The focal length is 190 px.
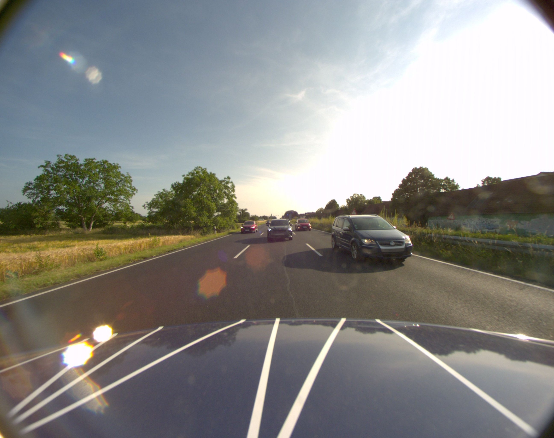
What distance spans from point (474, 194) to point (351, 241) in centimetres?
3236

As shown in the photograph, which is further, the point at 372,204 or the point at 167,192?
the point at 372,204

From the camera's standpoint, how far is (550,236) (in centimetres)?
1857

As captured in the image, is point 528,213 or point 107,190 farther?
point 107,190

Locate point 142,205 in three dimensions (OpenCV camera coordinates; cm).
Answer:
(-2541, -287, 3648)

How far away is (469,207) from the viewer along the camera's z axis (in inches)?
1063

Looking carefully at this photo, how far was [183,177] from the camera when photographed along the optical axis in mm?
27968

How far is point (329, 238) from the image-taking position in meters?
10.1

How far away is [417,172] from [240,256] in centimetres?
3965

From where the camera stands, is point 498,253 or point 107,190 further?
point 107,190

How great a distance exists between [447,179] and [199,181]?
140 feet

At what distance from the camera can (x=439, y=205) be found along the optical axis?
108 ft

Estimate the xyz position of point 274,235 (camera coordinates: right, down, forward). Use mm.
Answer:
(-259, 1016, 13613)

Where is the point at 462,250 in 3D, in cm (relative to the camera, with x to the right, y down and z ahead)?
(693, 110, 729)

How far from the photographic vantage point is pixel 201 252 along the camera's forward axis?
10789mm

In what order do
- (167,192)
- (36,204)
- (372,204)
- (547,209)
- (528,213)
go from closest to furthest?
(547,209) → (528,213) → (36,204) → (167,192) → (372,204)

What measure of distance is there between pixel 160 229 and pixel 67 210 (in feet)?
40.0

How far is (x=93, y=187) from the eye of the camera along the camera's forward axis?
28452mm

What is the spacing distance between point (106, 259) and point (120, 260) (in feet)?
5.27

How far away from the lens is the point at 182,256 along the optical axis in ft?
31.6

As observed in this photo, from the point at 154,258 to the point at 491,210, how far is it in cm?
3531

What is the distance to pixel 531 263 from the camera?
5154mm

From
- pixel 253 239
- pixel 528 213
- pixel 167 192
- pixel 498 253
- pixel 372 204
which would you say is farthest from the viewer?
pixel 372 204
